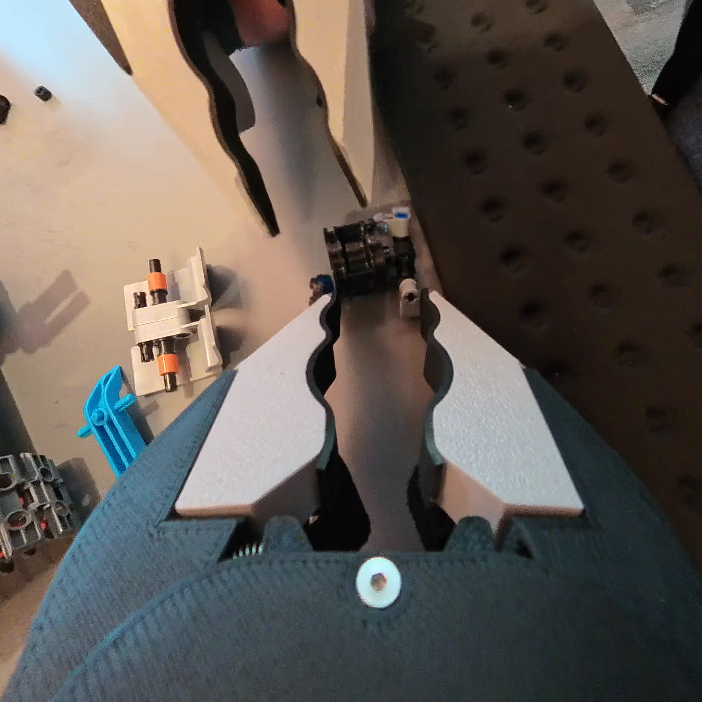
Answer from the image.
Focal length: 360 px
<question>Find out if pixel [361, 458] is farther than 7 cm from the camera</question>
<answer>Yes</answer>
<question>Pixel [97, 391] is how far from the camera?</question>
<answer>Estimated at 17.7 cm.</answer>
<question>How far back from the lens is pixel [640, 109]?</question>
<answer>Roughly 12.4 cm from the viewpoint.</answer>
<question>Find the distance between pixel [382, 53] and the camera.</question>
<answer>That's 15.4 cm.</answer>
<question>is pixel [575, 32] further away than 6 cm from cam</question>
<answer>Yes</answer>
